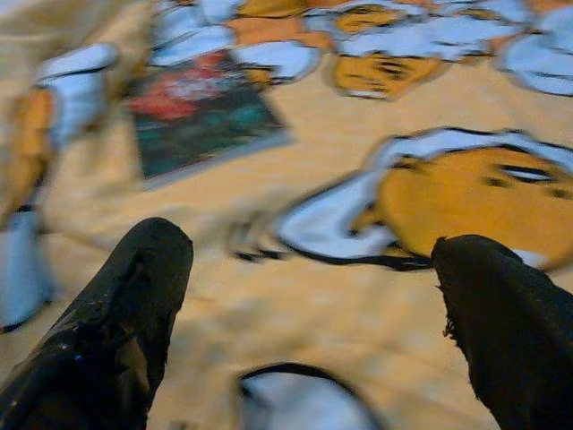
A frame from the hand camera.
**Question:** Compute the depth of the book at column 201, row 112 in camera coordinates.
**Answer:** The book at column 201, row 112 has a depth from the camera of 0.372 m.

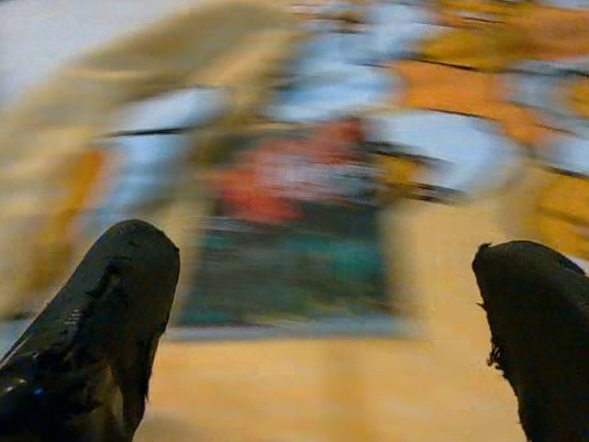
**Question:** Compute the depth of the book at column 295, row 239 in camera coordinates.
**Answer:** The book at column 295, row 239 has a depth from the camera of 0.286 m.

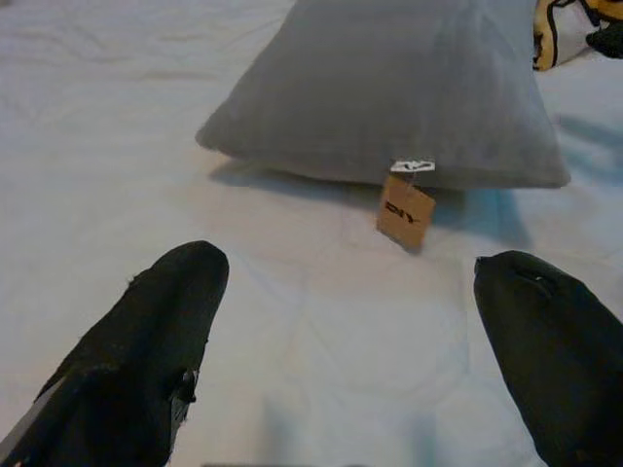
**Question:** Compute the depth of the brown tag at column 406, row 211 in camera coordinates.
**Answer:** The brown tag at column 406, row 211 has a depth from the camera of 0.289 m.

